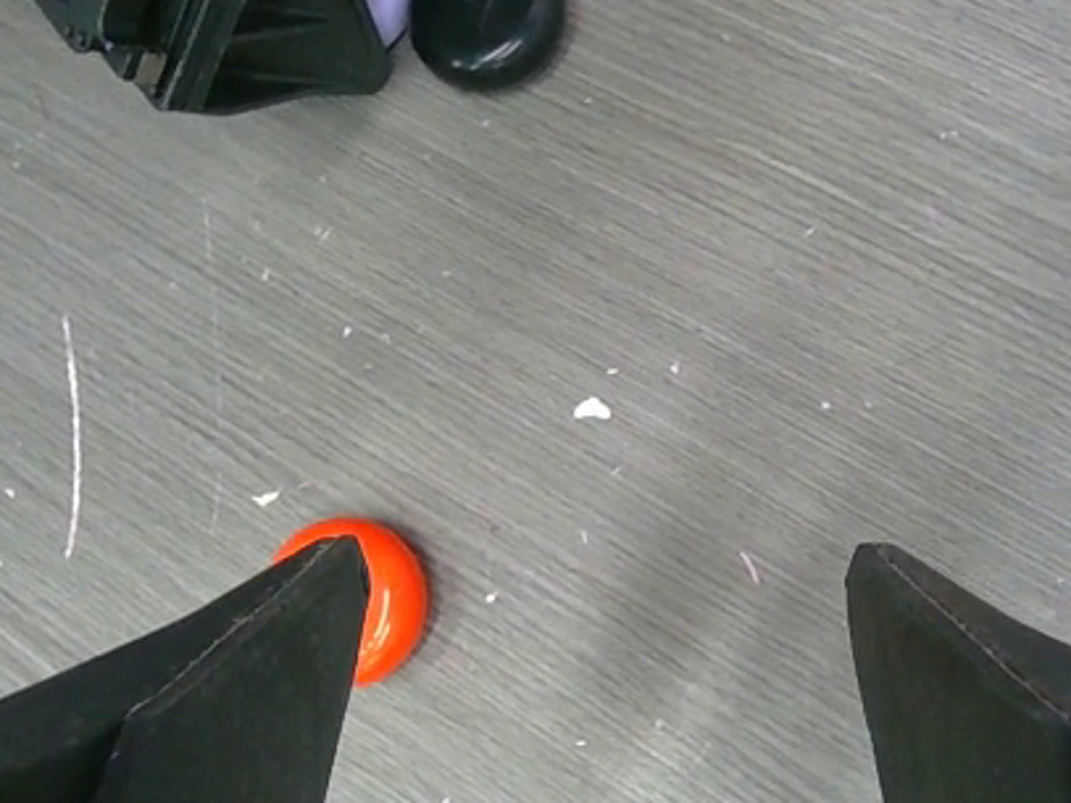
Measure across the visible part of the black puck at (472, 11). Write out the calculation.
True span ≈ 4.6 cm
Endpoints: (411, 11), (564, 11)
Span in the image = 564 − 411 = 153 px
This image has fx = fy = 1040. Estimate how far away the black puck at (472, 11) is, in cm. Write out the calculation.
Depth = focal length × true span ÷ span in the image = 1040 × 4.6 ÷ 153 = 31.3 cm
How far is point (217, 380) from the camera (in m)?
0.329
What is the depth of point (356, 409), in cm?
32.0
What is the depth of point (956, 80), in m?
0.297
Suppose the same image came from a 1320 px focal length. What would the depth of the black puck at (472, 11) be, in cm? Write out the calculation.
Depth = focal length × true span ÷ span in the image = 1320 × 4.6 ÷ 153 = 39.7 cm
